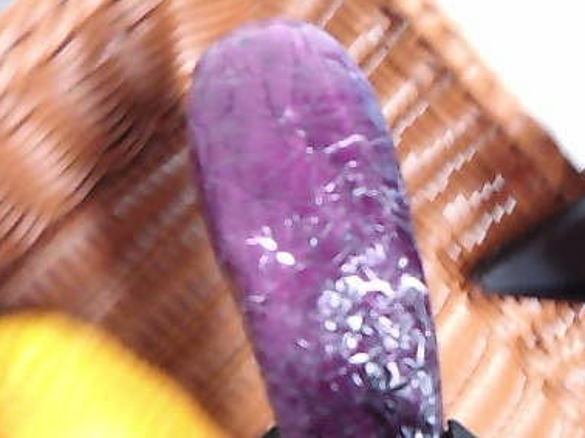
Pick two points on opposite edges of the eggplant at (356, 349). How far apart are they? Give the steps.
True size ≈ 2.9 cm
Opposite edges: (261, 373), (434, 330)
Apparent size = √((434 − 261)² + (373 − 330)²) = 178 px
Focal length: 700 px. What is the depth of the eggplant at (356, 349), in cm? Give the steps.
Distance from the camera = focal length × true size / apparent size = 700 × 2.9 / 178 = 11.4 cm
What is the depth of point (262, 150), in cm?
10.3
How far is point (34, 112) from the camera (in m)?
0.20
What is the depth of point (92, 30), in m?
0.20
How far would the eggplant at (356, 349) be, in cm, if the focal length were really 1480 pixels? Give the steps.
Distance from the camera = focal length × true size / apparent size = 1480 × 2.9 / 178 = 24.1 cm
